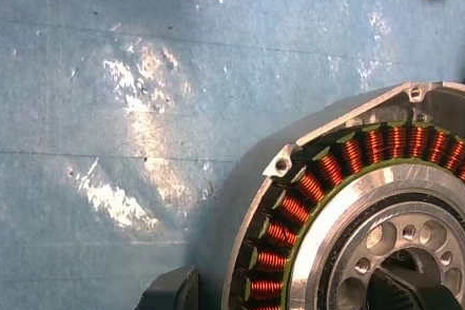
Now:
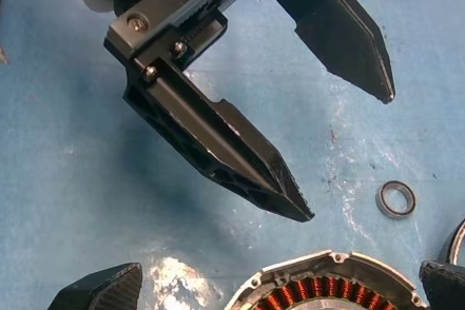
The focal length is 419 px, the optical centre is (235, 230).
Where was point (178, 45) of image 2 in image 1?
out of view
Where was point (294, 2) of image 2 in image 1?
out of view
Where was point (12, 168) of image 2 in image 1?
out of view
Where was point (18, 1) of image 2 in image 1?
out of view
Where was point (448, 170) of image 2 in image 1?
out of view
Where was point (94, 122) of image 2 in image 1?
out of view
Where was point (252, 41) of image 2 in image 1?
out of view
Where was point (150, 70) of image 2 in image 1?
out of view
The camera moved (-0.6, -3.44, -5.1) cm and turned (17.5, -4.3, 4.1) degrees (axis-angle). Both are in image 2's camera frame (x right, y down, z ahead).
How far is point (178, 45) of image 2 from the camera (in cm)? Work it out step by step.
Match in image 1: out of view, so can't triangulate
Estimated depth ≈ 13.3 cm
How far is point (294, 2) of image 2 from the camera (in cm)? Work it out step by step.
Match in image 1: out of view, so can't triangulate
Estimated depth ≈ 17.2 cm
